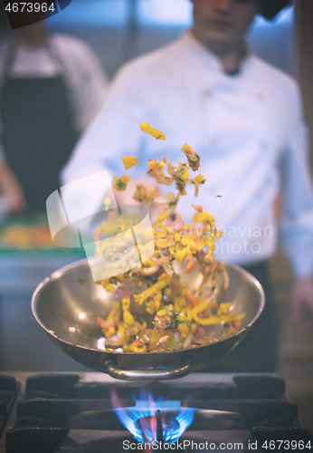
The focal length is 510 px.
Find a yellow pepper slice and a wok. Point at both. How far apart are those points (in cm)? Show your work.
Yellow pepper slice: at (212, 318), depth ~ 69.9 cm
Wok: at (91, 300), depth ~ 77.6 cm
Offset across the image ~ 17.5 cm
Depth offset = 77.6 - 69.9 = 7.7 cm
Total distance = sqrt(offset across the image**2 + depth offset**2) = sqrt(17.5**2 + 7.7**2) = 19.1 cm
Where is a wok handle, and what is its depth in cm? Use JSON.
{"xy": [147, 372], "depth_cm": 58.5}
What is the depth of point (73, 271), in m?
0.767
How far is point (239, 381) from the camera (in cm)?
75.6
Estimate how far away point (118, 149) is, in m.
0.905
